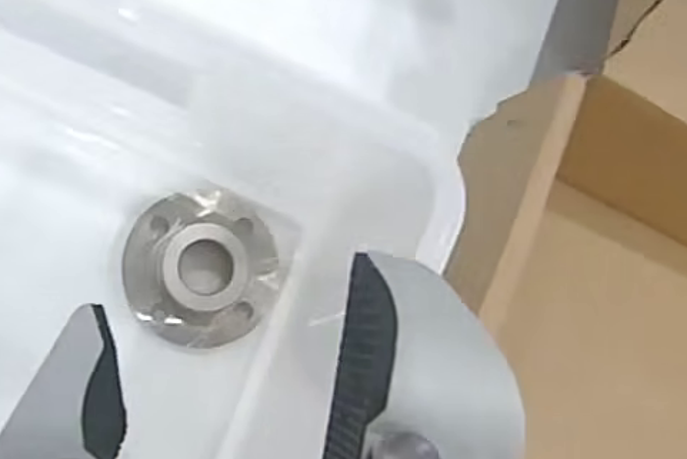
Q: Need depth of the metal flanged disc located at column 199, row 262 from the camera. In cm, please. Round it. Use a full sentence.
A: From the viewpoint of this photo, the metal flanged disc located at column 199, row 262 is 26 centimetres away.
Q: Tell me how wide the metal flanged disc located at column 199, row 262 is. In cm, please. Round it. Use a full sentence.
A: The span of the metal flanged disc located at column 199, row 262 from edge to edge is 6 centimetres.
